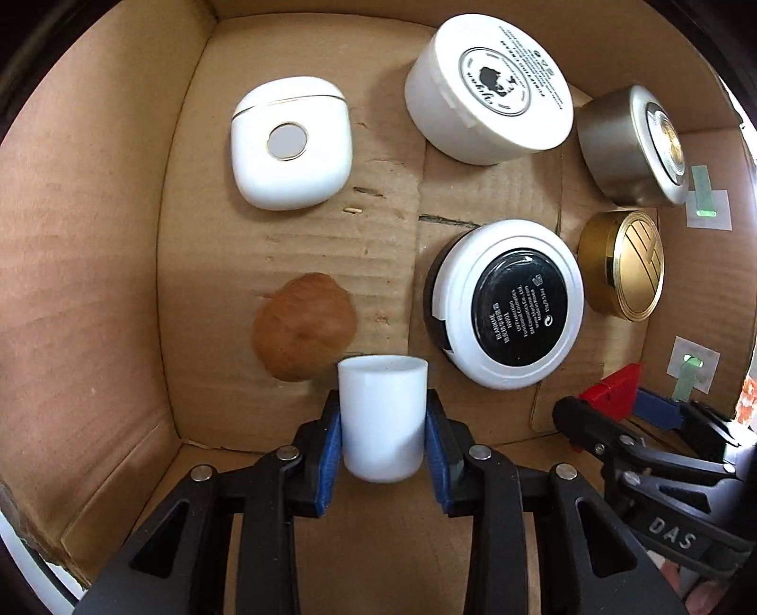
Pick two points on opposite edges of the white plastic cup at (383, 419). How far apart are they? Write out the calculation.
Real size ≈ 2.9 cm
Opposite edges: (341, 419), (424, 419)
Size in pixels = 424 - 341 = 83 px
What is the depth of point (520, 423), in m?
0.150
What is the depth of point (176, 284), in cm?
10.6
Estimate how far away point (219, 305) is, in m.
0.112
